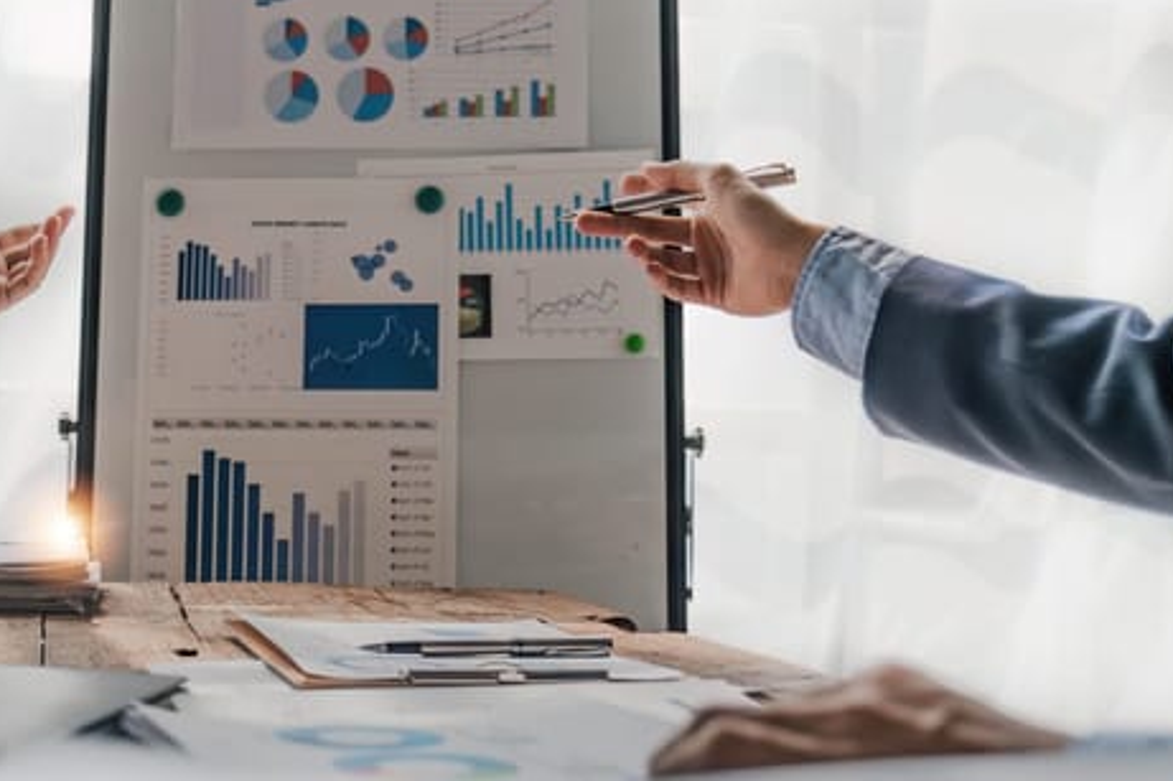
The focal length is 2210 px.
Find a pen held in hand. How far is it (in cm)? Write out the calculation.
Location: (688, 199)
Edge pixels: (563, 217), (795, 171)
Size in the image = √((795 − 563)² + (217 − 171)²) = 237 px
Real size ≈ 13.8 cm
Depth = focal length × real size / size in the image = 2210 × 13.8 / 237 = 128.7 cm
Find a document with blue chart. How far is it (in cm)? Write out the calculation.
Location: (296, 382)
Edge pixels: (296, 179), (296, 581)
Size in the image = 581 − 179 = 402 px
Real size ≈ 29.0 cm
Depth = focal length × real size / size in the image = 2210 × 29.0 / 402 = 159.4 cm
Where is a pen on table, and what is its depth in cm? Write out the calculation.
Location: (497, 647)
Edge pixels: (365, 647), (609, 647)
Size in the image = 609 − 365 = 244 px
Real size ≈ 11.9 cm
Depth = focal length × real size / size in the image = 2210 × 11.9 / 244 = 107.8 cm
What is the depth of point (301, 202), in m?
1.617
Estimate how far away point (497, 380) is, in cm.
160.6
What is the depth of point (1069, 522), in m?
1.804
